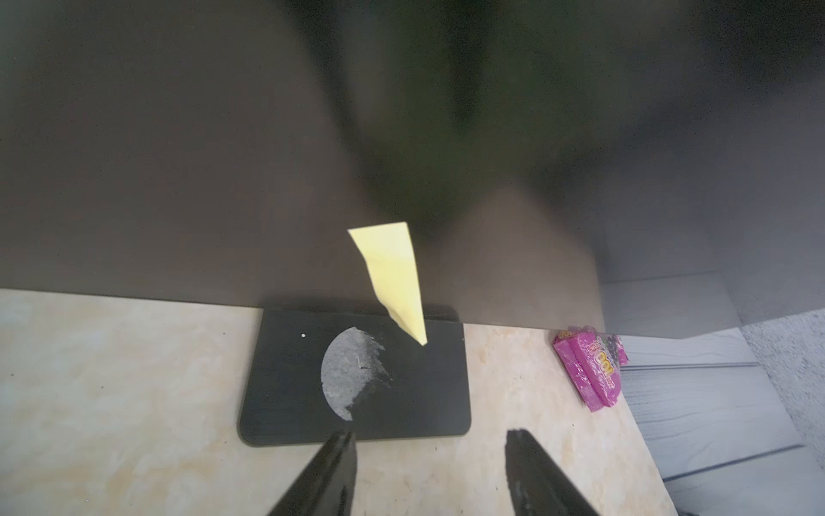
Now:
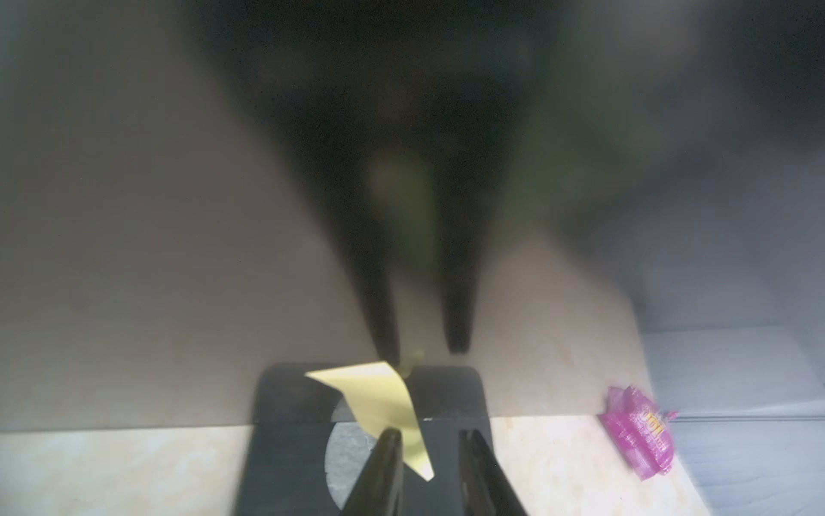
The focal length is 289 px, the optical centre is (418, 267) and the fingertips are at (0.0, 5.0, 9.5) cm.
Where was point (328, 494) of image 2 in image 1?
[324, 398]
